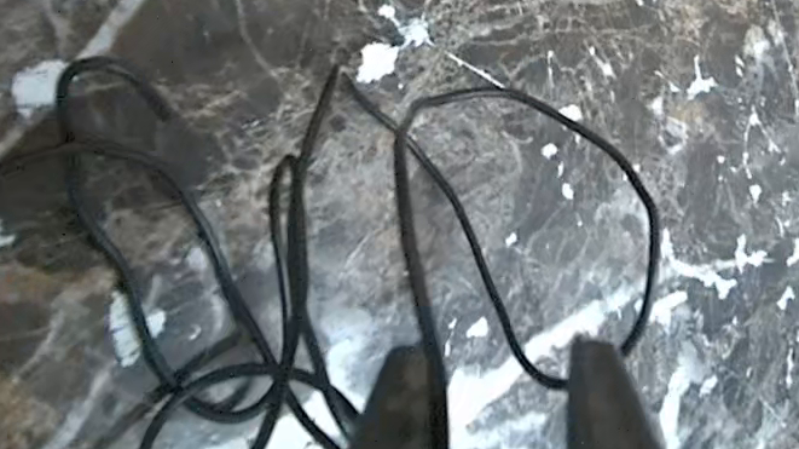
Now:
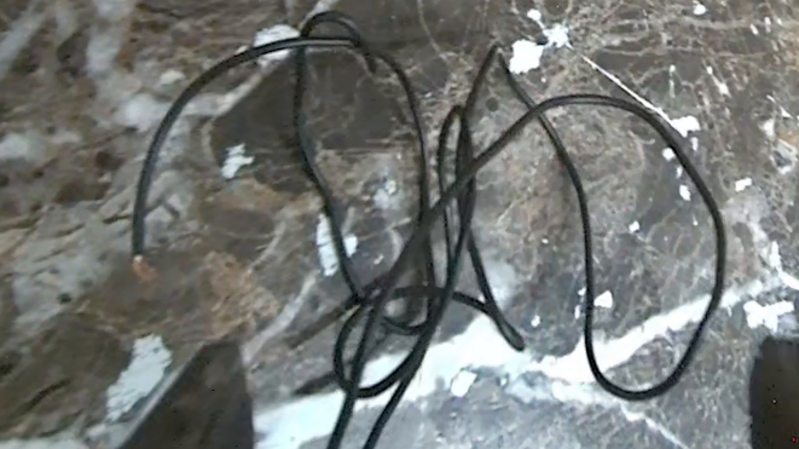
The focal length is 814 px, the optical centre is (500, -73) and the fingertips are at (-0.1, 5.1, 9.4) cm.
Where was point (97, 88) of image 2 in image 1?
out of view
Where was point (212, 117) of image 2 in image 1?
out of view
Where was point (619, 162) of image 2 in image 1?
[492, 169]
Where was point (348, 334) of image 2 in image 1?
[157, 433]
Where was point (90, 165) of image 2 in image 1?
out of view
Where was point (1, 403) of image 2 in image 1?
out of view
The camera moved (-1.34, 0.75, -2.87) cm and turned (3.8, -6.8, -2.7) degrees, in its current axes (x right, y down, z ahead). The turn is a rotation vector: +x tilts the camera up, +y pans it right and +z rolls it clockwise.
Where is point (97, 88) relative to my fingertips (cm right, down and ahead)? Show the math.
In image 1: out of view, so can't triangulate
Depth by eye ≈ 14.7 cm
Right of the camera ≈ -7.3 cm
Down from the camera ≈ 2.7 cm
Offset = (right, down, depth) - fingertips = (-7.3, 2.7, 14.7) - (-0.1, 5.1, 9.4) = (-7.2, -2.4, 5.3) cm
Between the fingers? no
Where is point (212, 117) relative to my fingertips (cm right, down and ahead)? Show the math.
In image 1: out of view, so can't triangulate
Depth by eye ≈ 15.7 cm
Right of the camera ≈ -5.6 cm
Down from the camera ≈ 3.4 cm
Offset = (right, down, depth) - fingertips = (-5.6, 3.4, 15.7) - (-0.1, 5.1, 9.4) = (-5.5, -1.7, 6.3) cm
Between the fingers? no
